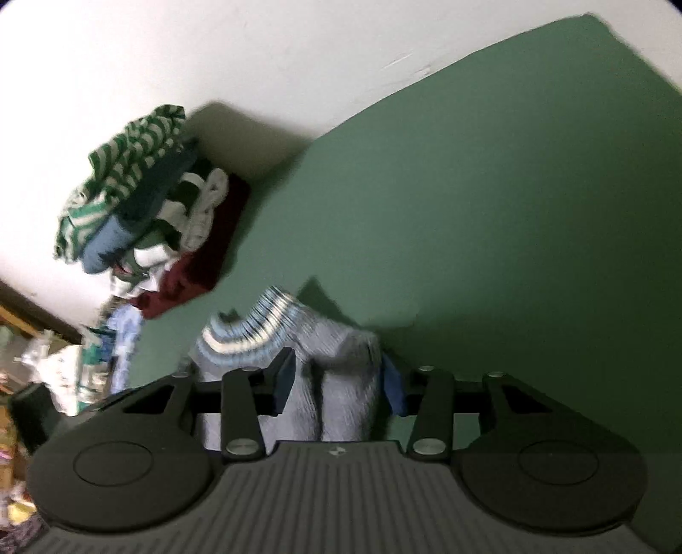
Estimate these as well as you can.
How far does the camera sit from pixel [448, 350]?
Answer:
Approximately 15 cm.
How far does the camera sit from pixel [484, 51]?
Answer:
Approximately 25 cm.
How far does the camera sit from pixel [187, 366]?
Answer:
Approximately 30 cm.
